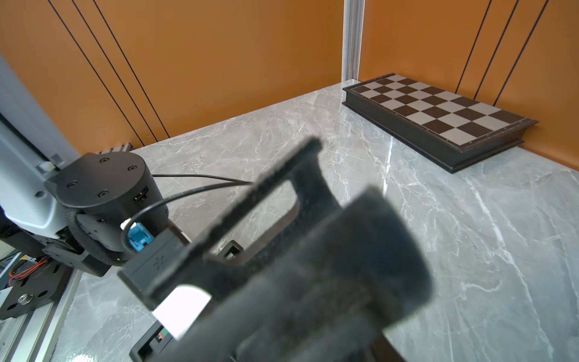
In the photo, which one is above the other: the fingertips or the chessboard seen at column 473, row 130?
the chessboard seen at column 473, row 130
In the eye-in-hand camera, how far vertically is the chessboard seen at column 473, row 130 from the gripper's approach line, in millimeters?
up by 4
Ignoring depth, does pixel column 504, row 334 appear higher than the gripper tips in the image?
no
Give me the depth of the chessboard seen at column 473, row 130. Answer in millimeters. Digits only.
330
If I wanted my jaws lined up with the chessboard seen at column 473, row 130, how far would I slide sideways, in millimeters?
right by 307
